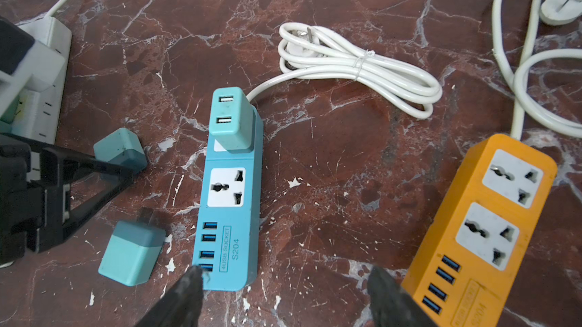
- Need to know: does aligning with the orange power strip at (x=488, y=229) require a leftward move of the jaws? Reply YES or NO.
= NO
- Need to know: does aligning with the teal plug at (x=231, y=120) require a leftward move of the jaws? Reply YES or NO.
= YES
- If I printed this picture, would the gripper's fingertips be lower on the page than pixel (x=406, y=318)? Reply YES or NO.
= NO
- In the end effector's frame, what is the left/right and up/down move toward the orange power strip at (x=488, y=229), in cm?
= 15.4 right, then 4.3 down
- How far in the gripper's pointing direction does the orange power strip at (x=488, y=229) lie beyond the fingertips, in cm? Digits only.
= 6.8
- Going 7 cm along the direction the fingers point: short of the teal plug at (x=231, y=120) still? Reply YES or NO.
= YES
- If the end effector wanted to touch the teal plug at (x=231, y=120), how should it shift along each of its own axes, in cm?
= 4.2 left, then 2.3 up, then 10.9 forward
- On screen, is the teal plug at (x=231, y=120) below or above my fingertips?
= above
